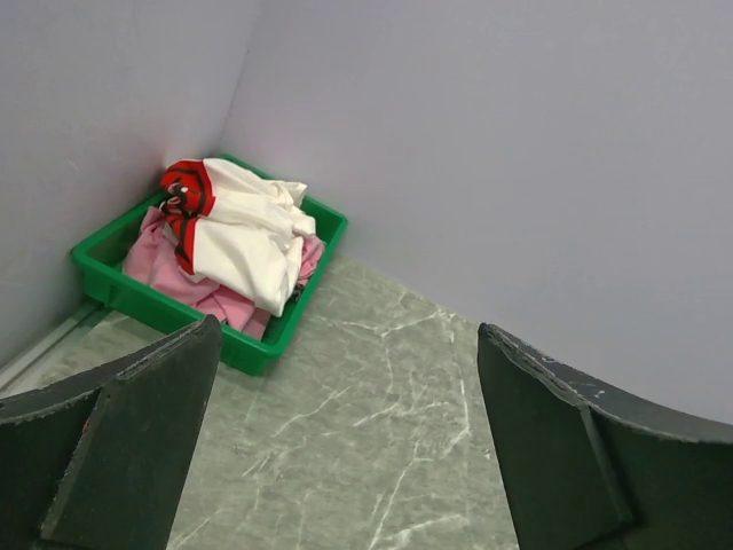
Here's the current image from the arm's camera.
Is the cloth at pixel (222,206) within a radius of 10 inches around the gripper fingertips?
[A] Yes
[B] No
=> B
